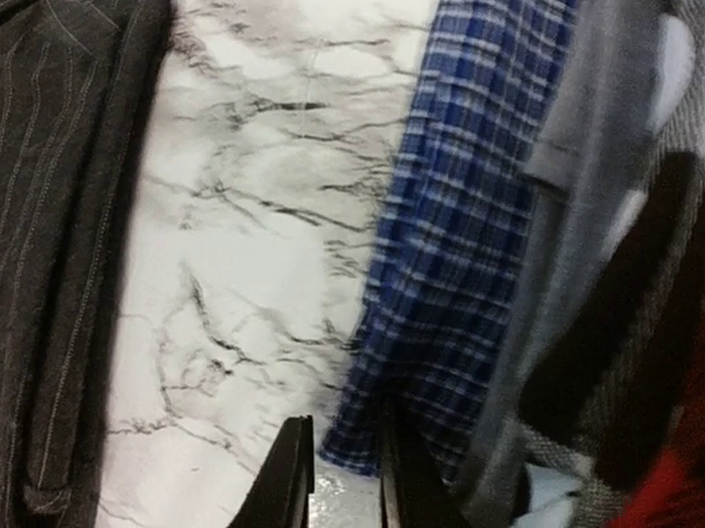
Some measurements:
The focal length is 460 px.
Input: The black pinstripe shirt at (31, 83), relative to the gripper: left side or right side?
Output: left
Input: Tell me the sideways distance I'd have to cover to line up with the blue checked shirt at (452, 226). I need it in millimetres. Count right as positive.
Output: 21
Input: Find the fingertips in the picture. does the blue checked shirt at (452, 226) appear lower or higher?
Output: Higher.
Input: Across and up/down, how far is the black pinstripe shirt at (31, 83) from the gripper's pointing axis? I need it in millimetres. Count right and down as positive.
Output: -94, -67
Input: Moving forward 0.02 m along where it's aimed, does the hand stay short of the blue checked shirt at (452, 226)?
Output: No.
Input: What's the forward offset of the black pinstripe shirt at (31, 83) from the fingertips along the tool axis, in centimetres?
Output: 6.6
